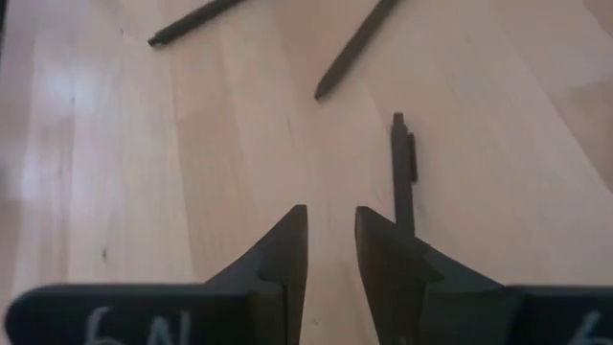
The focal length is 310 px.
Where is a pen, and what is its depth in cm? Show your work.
Location: (402, 168)
Edges: (393, 175), (416, 174)
Size in pixels = sqrt((416 - 393)**2 + (175 - 174)**2) = 23 px
Physical size ~ 1.4 cm
Depth = focal length * physical size / size in pixels = 310 * 1.4 / 23 = 18.9 cm
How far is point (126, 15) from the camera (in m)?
0.297
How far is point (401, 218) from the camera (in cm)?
17.6
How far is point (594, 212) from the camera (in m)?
0.159
